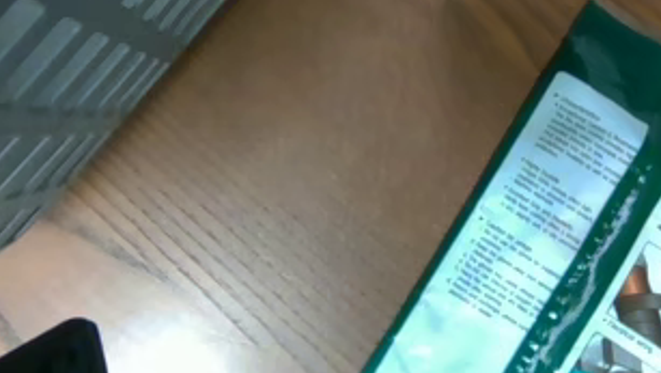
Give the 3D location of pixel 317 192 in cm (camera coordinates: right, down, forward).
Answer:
(-0.5, 0.2, 33.5)

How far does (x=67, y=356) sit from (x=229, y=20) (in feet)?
0.867

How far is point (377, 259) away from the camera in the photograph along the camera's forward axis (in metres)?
0.334

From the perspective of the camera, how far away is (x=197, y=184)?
1.109 ft

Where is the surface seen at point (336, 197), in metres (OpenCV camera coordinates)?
(0.004, 0.005, 0.335)

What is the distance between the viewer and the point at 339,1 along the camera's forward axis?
333 mm

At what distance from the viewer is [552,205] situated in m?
0.320

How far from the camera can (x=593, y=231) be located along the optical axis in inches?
12.48

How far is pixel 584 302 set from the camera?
31.6cm

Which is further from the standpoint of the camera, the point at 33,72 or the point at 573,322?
the point at 573,322

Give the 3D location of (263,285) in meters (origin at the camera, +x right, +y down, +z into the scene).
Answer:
(-0.030, 0.045, 0.337)

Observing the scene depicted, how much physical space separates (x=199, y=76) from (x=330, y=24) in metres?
0.067

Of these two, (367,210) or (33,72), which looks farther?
(367,210)

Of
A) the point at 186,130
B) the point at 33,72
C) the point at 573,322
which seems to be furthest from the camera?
the point at 186,130

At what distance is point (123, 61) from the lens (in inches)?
9.19

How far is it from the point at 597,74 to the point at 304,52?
14.2 cm

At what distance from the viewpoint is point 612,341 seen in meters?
0.314

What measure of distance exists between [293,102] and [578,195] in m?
0.141

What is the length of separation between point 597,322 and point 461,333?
62 mm

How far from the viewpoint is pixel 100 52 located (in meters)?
0.208

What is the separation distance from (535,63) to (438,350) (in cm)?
14.3

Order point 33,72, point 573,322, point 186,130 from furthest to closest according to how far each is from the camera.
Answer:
point 186,130 → point 573,322 → point 33,72
